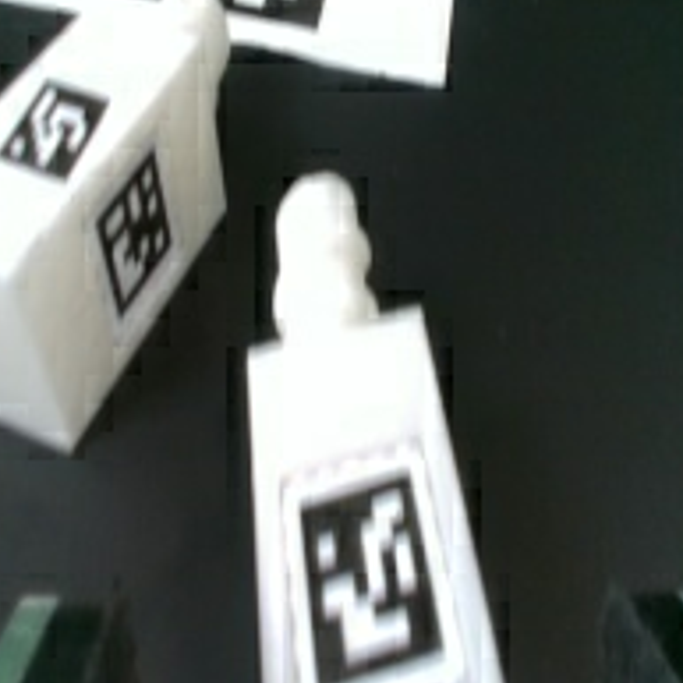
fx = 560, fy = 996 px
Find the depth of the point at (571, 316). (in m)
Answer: 0.155 m.
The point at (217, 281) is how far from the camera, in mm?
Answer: 164 mm.
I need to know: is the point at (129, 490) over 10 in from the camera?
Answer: No.
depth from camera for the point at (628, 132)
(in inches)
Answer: 7.3 in.
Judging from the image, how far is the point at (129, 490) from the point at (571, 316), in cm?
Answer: 11.9 cm.
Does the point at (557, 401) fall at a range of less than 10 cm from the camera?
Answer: No.
